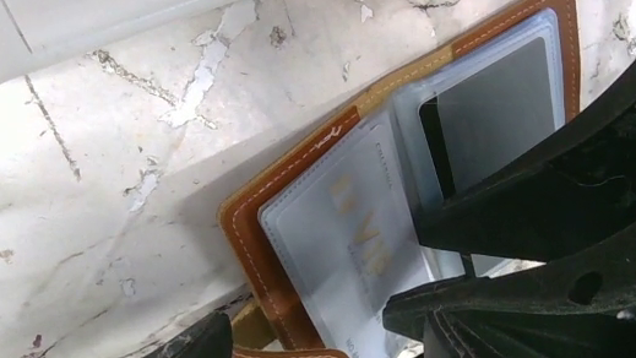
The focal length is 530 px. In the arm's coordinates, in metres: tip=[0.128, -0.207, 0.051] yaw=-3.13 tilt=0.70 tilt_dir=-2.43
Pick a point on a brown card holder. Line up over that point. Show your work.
Brown card holder: pixel (272, 318)
Where the gripper would land: (290, 288)
Error right in the picture ≈ -0.005 m
Error up in the picture ≈ -0.012 m
Picture right, in the arm's axes = (cos(yaw), sin(yaw)) = (cos(-3.13), sin(-3.13)) = (-1.000, -0.012)
Picture up, in the arm's axes = (-sin(yaw), cos(yaw)) = (0.012, -1.000)
Move = error right × picture right + error up × picture up = -0.005 × (-1.000, -0.012) + (-0.012) × (0.012, -1.000) = (0.005, 0.012) m
Goal = tip + move = (0.128, -0.207) + (0.005, 0.012) = (0.133, -0.195) m
Length of the move = √(0.005² + 0.012²) = 0.013 m
Lined up before moving (within 0.02 m)? 0.013 < 0.02, so yes
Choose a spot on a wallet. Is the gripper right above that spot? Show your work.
Wallet: pixel (431, 130)
Where the gripper would land: (290, 288)
Error right in the picture ≈ 0.062 m
Error up in the picture ≈ 0.040 m
Picture right, in the arm's axes = (cos(yaw), sin(yaw)) = (cos(-3.13), sin(-3.13)) = (-1.000, -0.012)
Picture up, in the arm's axes = (-sin(yaw), cos(yaw)) = (0.012, -1.000)
Move = error right × picture right + error up × picture up = 0.062 × (-1.000, -0.012) + 0.040 × (0.012, -1.000) = (-0.062, -0.041) m
Goal = tip + move = (0.128, -0.207) + (-0.062, -0.041) = (0.066, -0.248) m
Length of the move = √((-0.062)² + (-0.041)²) = 0.074 m
Lined up (within 0.02 m)? 0.074 ≥ 0.02, so no
